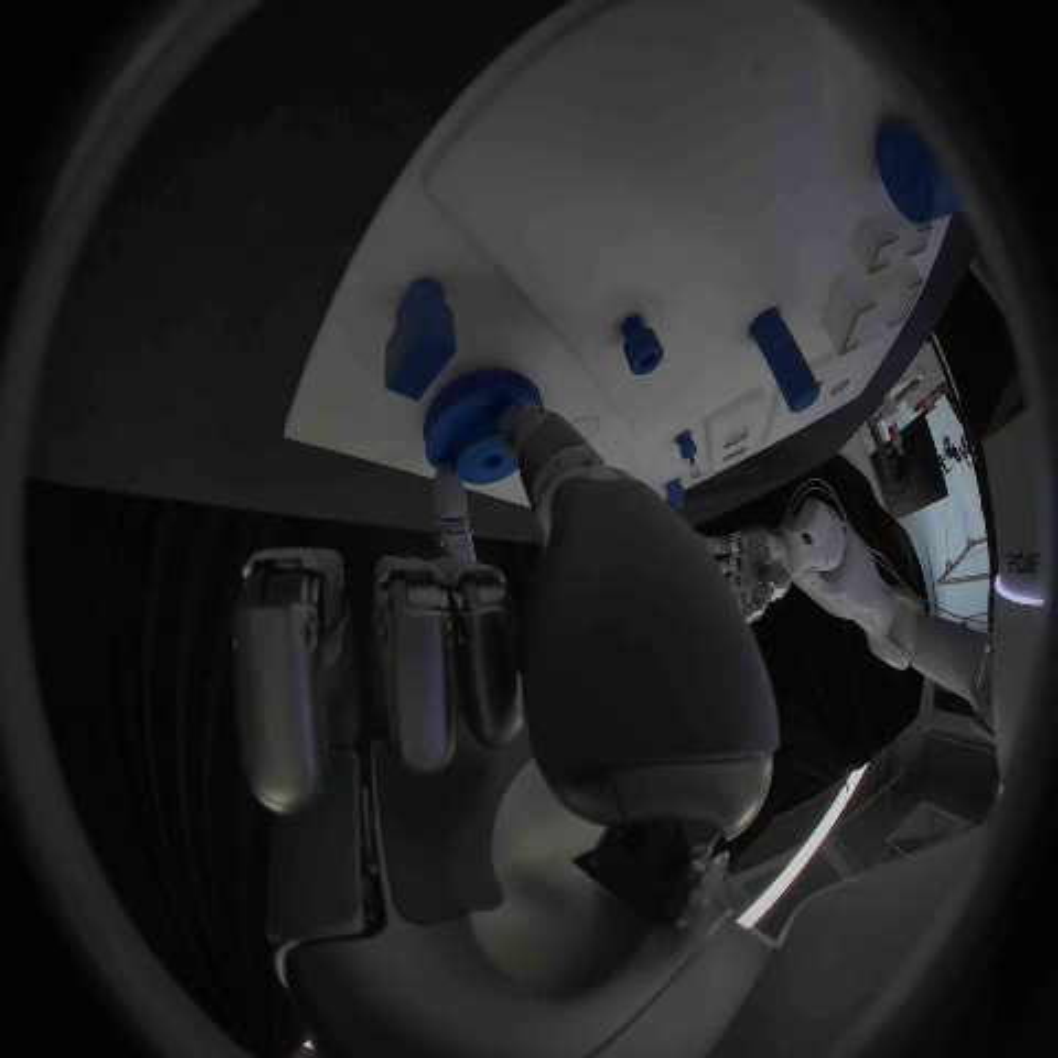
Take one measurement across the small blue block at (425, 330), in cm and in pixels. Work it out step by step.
True size ≈ 3.2 cm
Endpoints: (406, 398), (440, 282)
Size in pixels = √((440 - 406)² + (398 - 282)²) = 121 px
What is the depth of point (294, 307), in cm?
7.3
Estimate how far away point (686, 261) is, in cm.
7.2
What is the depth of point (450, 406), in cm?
12.3
